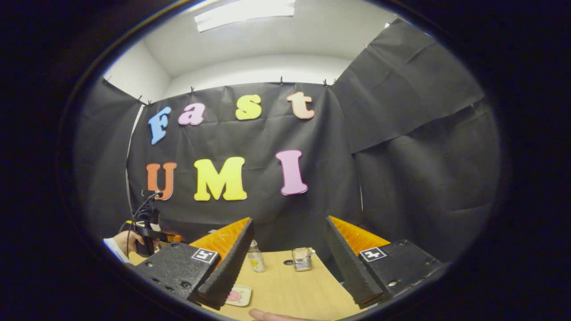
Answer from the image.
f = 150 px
Give me the depth of pixel x=276, y=71.
A: 83 centimeters
B: 117 centimeters
B

Report the depth value at pixel x=253, y=213.
A: 78 centimeters
B: 41 centimeters
A

Please determine how far apart pixel x=265, y=211 and pixel x=261, y=192 are.
A: 22 centimeters
B: 13 centimeters
B

how far away is pixel x=265, y=211 from the camera in this shot
A: 135 centimeters
B: 79 centimeters
B

Can you measure pixel x=385, y=225 to pixel x=272, y=198?
A: 68 centimeters
B: 34 centimeters
A

Quick sanity check: pixel x=272, y=198 more than 50 centimeters out from the camera?
A: Yes
B: No
A

please estimate depth for pixel x=247, y=74
A: 68 centimeters
B: 298 centimeters
C: 182 centimeters
D: 112 centimeters
D

